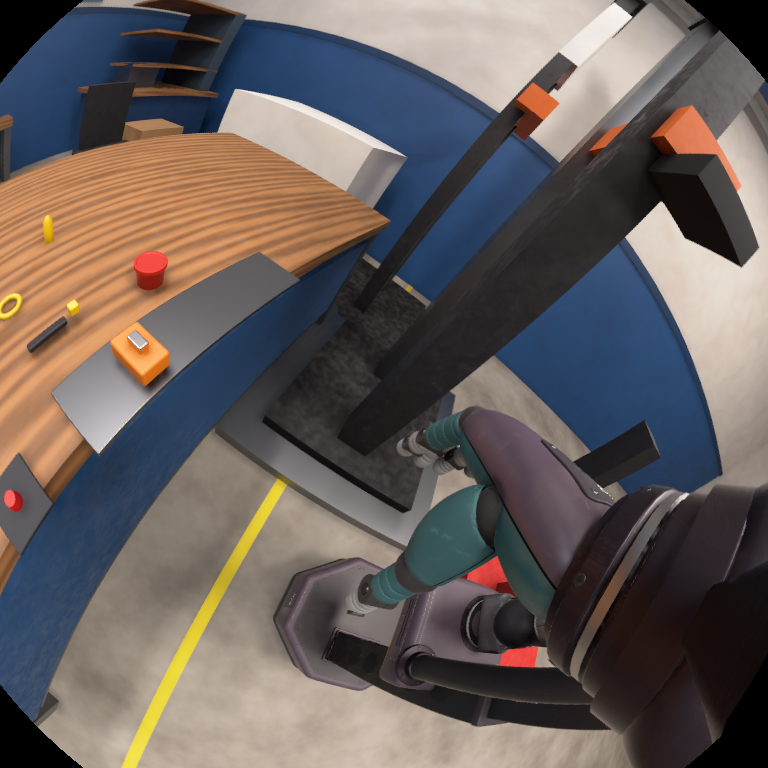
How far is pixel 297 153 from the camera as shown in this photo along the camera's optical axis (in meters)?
1.428

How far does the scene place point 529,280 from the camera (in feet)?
2.136

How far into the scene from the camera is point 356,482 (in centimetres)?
128.5

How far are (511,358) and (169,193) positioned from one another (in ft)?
10.740

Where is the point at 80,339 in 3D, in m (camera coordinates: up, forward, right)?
(0.074, 0.297, -0.505)

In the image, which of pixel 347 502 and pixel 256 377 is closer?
pixel 256 377

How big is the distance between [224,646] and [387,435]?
3.641ft

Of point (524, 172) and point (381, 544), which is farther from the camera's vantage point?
point (524, 172)

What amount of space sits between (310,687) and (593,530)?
1390mm

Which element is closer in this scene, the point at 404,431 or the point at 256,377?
the point at 256,377

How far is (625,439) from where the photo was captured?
0.659 metres

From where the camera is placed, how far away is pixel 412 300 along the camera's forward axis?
8.594 ft

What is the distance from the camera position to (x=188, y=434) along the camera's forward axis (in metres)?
0.742

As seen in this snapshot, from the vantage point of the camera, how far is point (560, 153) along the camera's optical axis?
1.649m

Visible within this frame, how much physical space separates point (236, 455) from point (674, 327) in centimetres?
405.2

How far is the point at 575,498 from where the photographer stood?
6.7 cm

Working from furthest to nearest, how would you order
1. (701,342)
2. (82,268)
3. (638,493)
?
1. (701,342)
2. (82,268)
3. (638,493)

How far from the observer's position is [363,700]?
736mm

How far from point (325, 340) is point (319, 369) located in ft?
1.003

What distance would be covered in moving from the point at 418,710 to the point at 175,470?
1547 mm

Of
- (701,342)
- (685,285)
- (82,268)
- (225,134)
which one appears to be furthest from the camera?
(701,342)

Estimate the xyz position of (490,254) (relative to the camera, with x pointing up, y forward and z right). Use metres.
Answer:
(0.534, 1.078, 0.439)

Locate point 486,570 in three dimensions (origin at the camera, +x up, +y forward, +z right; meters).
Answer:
(-0.831, 1.073, 0.457)
